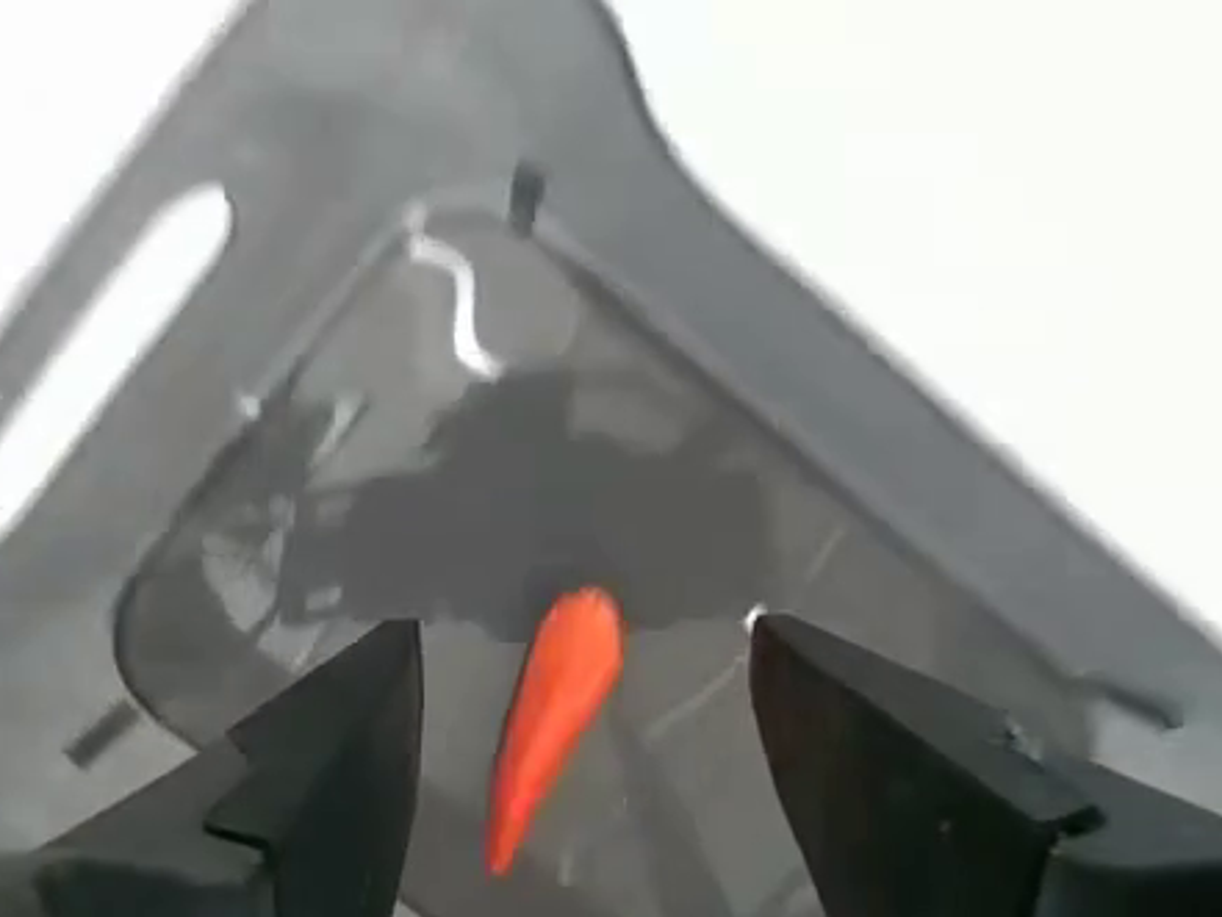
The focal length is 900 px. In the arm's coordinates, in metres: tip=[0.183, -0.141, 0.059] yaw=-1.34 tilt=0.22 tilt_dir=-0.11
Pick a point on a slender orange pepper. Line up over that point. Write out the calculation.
Slender orange pepper: pixel (574, 660)
Going straight down, the gripper lands at: (527, 562)
Offset right in the picture ≈ 0.008 m
Offset up in the picture ≈ -0.016 m
Picture right, in the arm's axes = (cos(yaw), sin(yaw)) = (cos(-1.34), sin(-1.34)) = (0.229, -0.973)
Picture up, in the arm's axes = (-sin(yaw), cos(yaw)) = (0.973, 0.229)
Move = offset right × picture right + offset up × picture up = 0.008 × (0.229, -0.973) + (-0.016) × (0.973, 0.229) = (-0.014, -0.011) m
Goal = tip + move = (0.183, -0.141) + (-0.014, -0.011) = (0.169, -0.152) m
Distance to move = √((-0.014)² + (-0.011)²) = 0.018 m
Lined up to begin with (within 0.02 m)? 0.018 < 0.02, so yes
